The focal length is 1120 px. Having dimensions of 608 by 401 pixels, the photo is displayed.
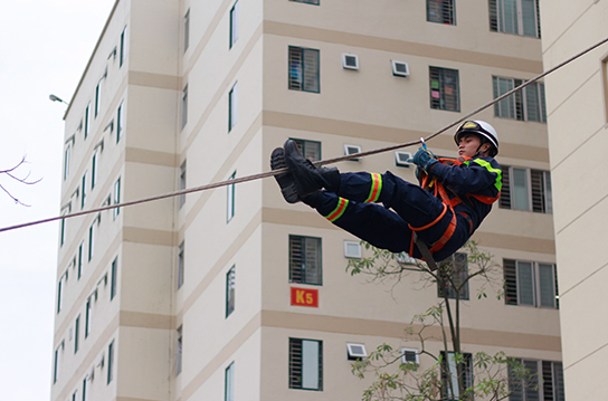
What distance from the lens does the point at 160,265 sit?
29489 mm

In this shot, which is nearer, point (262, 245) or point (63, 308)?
point (262, 245)

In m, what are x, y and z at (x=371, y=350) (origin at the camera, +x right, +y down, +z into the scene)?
(1.36, 3.01, 22.58)

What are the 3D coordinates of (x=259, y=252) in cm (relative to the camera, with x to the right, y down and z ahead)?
(-88, 105, 2252)

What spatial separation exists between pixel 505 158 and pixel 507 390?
571cm

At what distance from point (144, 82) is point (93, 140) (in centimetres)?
514

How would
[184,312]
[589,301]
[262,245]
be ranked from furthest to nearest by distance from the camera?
[184,312] > [262,245] > [589,301]

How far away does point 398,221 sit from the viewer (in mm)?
8757

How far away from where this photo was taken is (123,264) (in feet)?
96.2

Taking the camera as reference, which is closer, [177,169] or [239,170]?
[239,170]

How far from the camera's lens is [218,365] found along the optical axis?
2410 centimetres

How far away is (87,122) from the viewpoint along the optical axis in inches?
1469

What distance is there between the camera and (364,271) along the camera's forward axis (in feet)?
74.6

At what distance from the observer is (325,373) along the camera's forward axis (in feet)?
72.5

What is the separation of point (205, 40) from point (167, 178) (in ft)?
13.4

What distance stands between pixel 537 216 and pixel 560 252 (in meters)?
6.99

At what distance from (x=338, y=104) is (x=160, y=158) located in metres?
8.01

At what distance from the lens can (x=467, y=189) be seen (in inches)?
348

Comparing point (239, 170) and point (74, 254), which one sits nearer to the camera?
point (239, 170)

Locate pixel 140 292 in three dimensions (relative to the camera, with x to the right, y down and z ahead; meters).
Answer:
(-4.25, 2.38, 29.21)

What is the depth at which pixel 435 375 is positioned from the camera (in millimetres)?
17984

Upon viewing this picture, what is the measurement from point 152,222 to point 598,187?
49.5 ft

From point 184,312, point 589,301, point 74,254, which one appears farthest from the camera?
point 74,254
